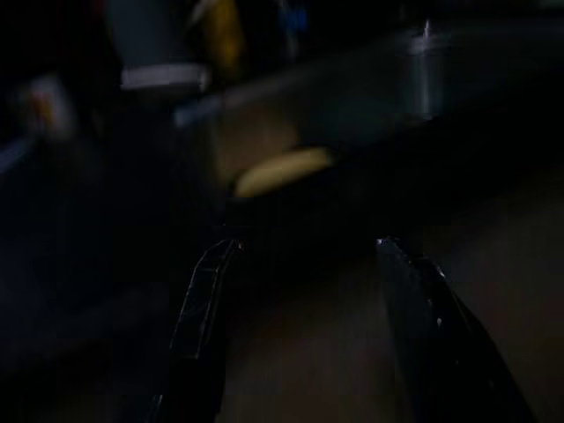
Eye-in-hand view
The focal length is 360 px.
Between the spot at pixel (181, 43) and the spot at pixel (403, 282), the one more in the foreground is the spot at pixel (403, 282).
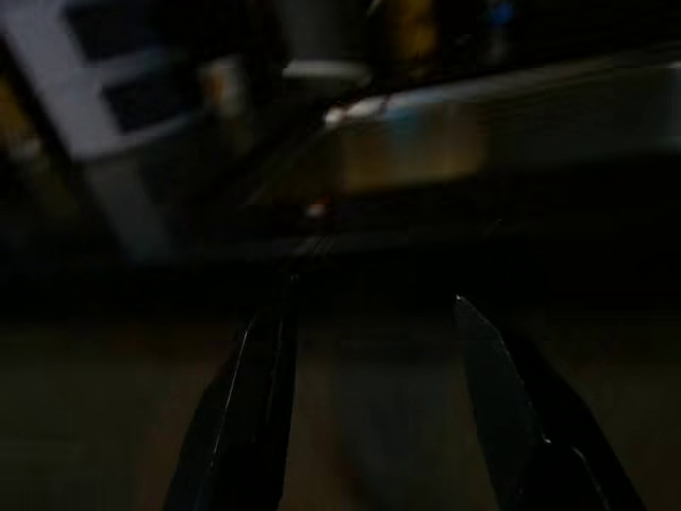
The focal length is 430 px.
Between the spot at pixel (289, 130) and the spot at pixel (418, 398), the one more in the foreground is the spot at pixel (418, 398).
